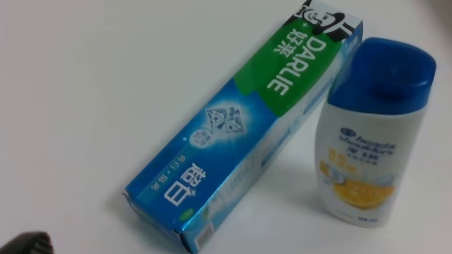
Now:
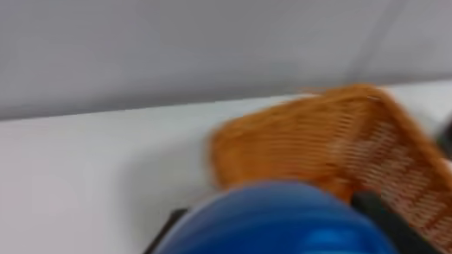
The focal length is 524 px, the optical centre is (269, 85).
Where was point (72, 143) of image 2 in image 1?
out of view
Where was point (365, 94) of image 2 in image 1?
out of view
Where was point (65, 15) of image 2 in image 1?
out of view
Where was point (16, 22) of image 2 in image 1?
out of view
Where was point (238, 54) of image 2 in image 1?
out of view
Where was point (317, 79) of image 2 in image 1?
out of view
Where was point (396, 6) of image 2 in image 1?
out of view
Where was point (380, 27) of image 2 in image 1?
out of view
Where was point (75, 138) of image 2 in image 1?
out of view
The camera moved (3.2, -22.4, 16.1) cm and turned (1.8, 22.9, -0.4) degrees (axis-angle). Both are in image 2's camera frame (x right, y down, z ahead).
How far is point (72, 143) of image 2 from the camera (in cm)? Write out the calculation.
Same point in image 1: out of view, so can't triangulate
Estimated depth ≈ 45.6 cm
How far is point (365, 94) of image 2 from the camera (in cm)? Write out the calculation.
Same point in image 1: out of view, so can't triangulate
Estimated depth ≈ 49.0 cm
